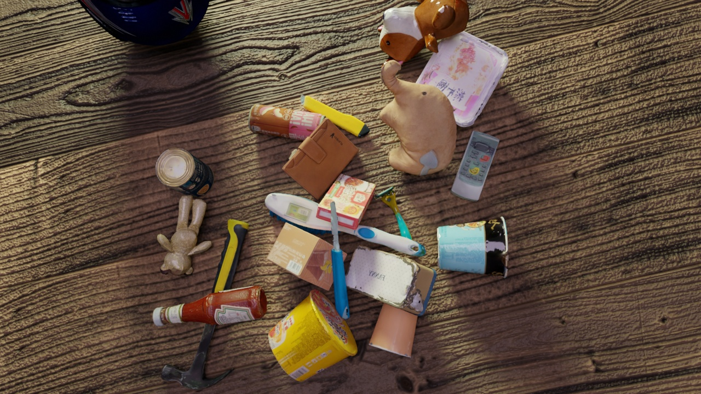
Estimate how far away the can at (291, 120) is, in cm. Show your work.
Opposite edges: (249, 113), (318, 125)
Real span across the line of sight: about 14.0 cm
Span in the image = sqrt((318 - 249)^2 + (125 - 113)^2) = 70 px
Focal length: about 500 px
Depth = focal length * real span / span in the image = 500 * 14.0 / 70 = 100.0 cm
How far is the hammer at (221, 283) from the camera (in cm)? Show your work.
Opposite edges: (246, 222), (177, 381)
Real span across the line of sight: about 33.2 cm
Span in the image = sqrt((246 - 177)^2 + (381 - 222)^2) = 173 px
Depth = focal length * real span / span in the image = 500 * 33.2 / 173 = 96.0 cm
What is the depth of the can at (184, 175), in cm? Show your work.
Opposite edges: (158, 158), (212, 185)
Real span across the line of sight: about 11.7 cm
Span in the image = sqrt((212 - 158)^2 + (185 - 158)^2) = 60 px
Depth = focal length * real span / span in the image = 500 * 11.7 / 60 = 97.5 cm
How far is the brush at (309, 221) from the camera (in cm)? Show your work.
Opposite edges: (267, 195), (422, 256)
Real span across the line of sight: about 30.9 cm
Span in the image = sqrt((422 - 267)^2 + (256 - 195)^2) = 167 px
Depth = focal length * real span / span in the image = 500 * 30.9 / 167 = 92.5 cm
